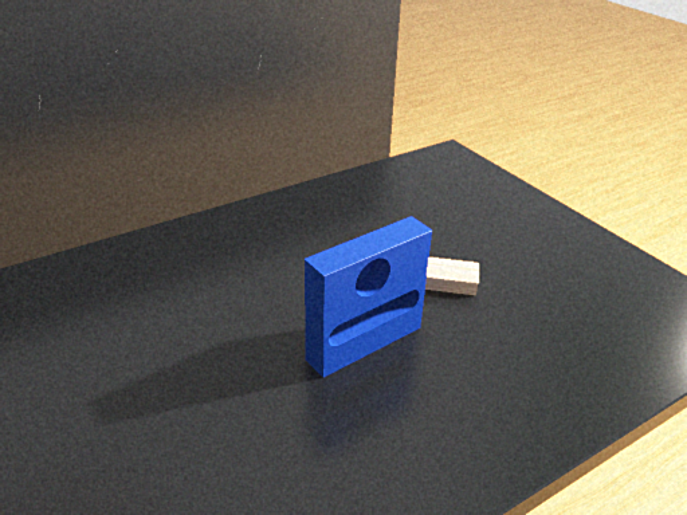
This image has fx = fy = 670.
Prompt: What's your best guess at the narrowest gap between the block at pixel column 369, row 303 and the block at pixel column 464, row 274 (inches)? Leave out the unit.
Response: 1.8

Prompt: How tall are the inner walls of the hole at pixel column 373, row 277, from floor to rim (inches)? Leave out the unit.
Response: 1.0

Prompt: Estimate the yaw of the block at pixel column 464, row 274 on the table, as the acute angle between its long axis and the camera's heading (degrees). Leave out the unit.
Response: 81

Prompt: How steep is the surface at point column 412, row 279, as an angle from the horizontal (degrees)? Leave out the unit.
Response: 90

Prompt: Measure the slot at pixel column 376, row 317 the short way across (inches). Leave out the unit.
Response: 1.0

